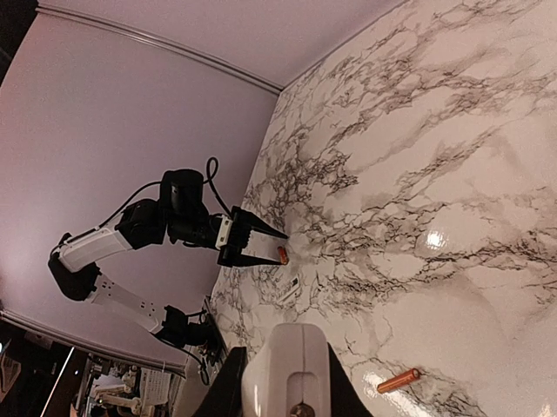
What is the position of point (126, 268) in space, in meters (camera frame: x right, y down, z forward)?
(-0.449, 0.191, 0.842)

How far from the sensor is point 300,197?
0.53 metres

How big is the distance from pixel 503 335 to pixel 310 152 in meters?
0.46

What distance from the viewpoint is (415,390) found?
0.639ft

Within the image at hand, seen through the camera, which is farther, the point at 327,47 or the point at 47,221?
the point at 47,221

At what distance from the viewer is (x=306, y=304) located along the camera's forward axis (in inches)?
15.56

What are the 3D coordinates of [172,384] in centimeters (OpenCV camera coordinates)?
(-40.6, 73.1, 103.6)

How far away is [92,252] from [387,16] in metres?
0.69

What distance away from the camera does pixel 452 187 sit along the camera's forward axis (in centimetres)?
23.6

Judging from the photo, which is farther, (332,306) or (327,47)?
(327,47)

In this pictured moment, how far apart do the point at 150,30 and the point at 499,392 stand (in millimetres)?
1107

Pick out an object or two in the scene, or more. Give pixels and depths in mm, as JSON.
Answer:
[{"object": "remote", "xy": [290, 289], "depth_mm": 451}]

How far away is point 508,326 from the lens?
14.8 cm

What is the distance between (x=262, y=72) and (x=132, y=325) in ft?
3.02

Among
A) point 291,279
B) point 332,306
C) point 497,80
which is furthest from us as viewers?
point 291,279

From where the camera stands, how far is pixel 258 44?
29.14 inches

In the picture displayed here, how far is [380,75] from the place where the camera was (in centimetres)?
40.2

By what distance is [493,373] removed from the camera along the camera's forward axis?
142 millimetres
